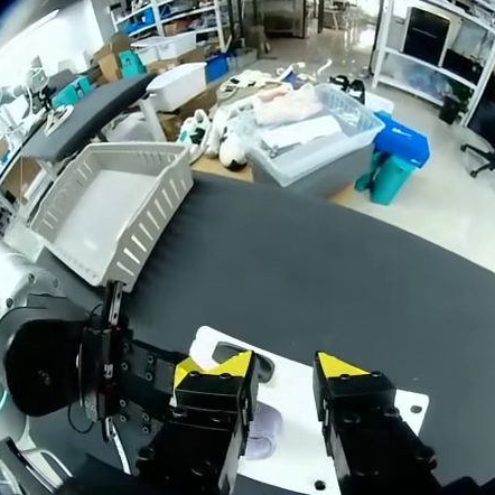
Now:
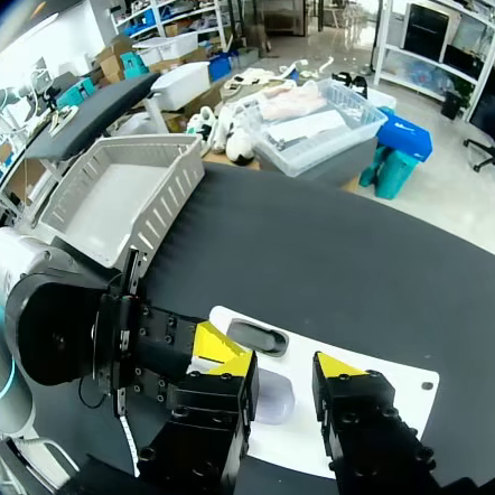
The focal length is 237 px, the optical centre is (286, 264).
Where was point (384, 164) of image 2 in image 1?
[380, 169]
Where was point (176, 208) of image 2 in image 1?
[163, 221]
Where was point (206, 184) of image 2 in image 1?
[195, 195]
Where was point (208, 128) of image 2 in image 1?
[202, 131]
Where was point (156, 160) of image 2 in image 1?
[145, 168]
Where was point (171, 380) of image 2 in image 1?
[155, 414]
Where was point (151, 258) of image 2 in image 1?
[137, 275]
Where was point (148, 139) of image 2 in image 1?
[137, 146]
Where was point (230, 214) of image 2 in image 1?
[218, 228]
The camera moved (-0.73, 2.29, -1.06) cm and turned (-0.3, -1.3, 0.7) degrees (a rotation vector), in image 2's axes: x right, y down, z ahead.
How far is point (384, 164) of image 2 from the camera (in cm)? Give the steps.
Match in image 1: (380, 169)
Lens distortion: too large to triangulate
Estimated depth ~ 113.3 cm
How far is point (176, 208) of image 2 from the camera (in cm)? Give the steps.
Match in image 1: (163, 221)
Lens distortion: too large to triangulate
Estimated depth ~ 34.1 cm
